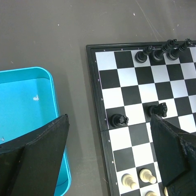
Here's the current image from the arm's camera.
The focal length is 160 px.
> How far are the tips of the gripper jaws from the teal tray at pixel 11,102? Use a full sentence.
The distance separating the teal tray at pixel 11,102 from the fingertips is 19.7 cm.
